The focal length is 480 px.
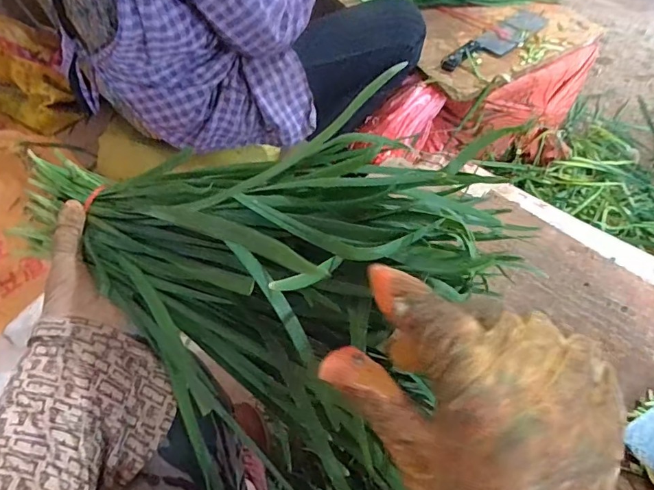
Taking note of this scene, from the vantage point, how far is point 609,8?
1527 mm

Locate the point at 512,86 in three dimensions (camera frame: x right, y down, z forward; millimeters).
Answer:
(369, -314, 941)

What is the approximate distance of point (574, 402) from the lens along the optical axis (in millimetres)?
179

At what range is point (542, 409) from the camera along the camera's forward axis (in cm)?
17.3

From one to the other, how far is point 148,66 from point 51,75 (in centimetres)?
70.0

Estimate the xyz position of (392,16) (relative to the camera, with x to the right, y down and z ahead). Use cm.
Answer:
(11.8, -40.8, 85.0)

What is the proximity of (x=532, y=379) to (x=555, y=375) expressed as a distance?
1.2cm

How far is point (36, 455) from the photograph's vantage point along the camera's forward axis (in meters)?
0.304

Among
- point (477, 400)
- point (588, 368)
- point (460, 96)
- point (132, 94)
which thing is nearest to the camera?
point (477, 400)

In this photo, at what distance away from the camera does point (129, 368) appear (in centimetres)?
37.2

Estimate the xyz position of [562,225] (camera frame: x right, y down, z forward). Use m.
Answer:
(0.358, -0.029, 0.720)

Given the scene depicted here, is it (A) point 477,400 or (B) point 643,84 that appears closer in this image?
(A) point 477,400

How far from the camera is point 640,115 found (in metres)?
1.213

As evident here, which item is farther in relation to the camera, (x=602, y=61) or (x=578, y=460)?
(x=602, y=61)

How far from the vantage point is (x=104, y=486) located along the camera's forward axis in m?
0.342

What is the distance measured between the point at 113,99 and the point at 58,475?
26.43 inches

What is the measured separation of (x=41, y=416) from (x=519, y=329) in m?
0.308

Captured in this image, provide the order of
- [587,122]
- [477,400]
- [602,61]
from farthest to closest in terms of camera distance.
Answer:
[602,61], [587,122], [477,400]

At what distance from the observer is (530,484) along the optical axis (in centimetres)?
16.8

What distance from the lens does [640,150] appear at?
3.692 feet

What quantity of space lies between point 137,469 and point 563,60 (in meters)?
1.036

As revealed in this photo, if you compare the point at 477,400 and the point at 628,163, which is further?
the point at 628,163

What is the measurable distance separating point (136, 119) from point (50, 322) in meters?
0.561
